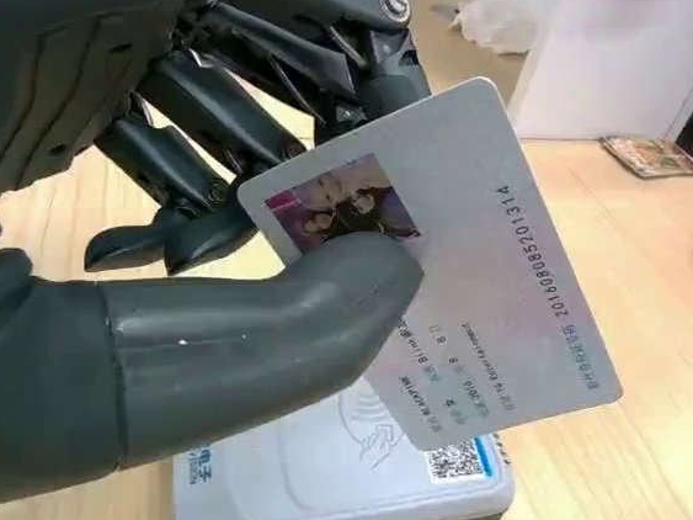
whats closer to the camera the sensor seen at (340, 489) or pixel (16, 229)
The sensor seen at (340, 489)
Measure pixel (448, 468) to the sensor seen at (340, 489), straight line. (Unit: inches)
1.6 in
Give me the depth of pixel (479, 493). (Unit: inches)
7.6 in
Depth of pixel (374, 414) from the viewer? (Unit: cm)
21.3 cm
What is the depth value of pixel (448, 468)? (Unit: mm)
198 mm
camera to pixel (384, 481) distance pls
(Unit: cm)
19.4 cm
